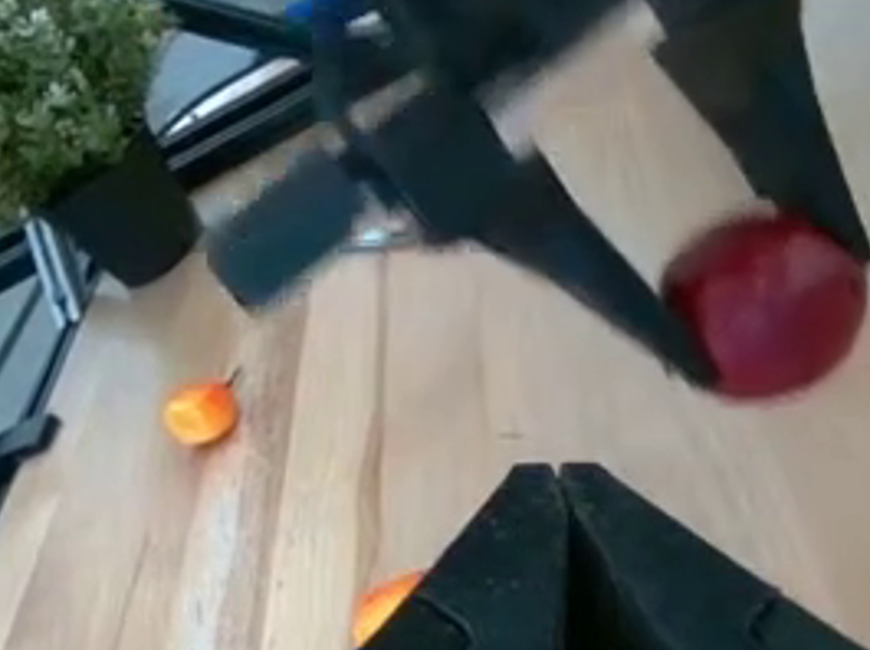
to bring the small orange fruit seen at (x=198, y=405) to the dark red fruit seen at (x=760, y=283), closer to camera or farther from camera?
closer
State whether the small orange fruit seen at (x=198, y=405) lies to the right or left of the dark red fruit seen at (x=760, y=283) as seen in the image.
left
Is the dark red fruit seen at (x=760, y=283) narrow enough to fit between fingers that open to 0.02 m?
No.
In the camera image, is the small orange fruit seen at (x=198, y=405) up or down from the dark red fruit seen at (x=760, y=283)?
down
